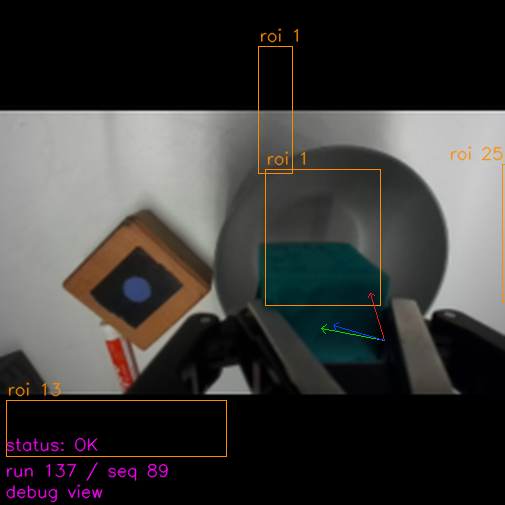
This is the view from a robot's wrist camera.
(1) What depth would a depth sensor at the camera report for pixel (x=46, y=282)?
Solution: 0.26 m, roughly.
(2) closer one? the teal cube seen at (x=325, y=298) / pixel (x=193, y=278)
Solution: I'd say the teal cube seen at (x=325, y=298).
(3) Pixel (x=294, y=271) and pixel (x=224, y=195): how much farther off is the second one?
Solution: 0.13 m.
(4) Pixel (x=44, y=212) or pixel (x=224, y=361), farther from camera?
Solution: Farther: pixel (x=44, y=212)
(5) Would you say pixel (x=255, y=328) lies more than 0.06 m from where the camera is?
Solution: Yes.
